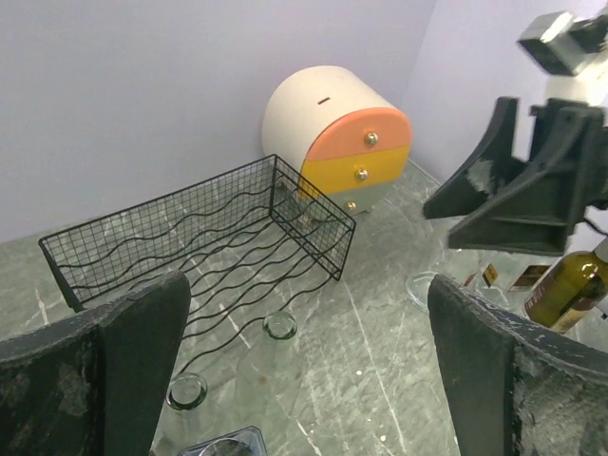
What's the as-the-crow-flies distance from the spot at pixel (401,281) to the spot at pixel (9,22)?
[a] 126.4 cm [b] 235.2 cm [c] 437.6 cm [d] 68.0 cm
[d] 68.0 cm
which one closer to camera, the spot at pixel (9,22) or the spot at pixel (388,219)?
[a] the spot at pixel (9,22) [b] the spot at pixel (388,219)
[a] the spot at pixel (9,22)
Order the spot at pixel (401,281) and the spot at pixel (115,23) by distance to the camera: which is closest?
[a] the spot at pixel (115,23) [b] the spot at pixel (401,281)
[a] the spot at pixel (115,23)
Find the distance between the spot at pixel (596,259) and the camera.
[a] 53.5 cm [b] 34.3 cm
[a] 53.5 cm
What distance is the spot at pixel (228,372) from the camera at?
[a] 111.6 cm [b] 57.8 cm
[b] 57.8 cm
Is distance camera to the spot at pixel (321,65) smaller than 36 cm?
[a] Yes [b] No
[b] No
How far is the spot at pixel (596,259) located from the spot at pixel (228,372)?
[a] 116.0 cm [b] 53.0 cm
[b] 53.0 cm
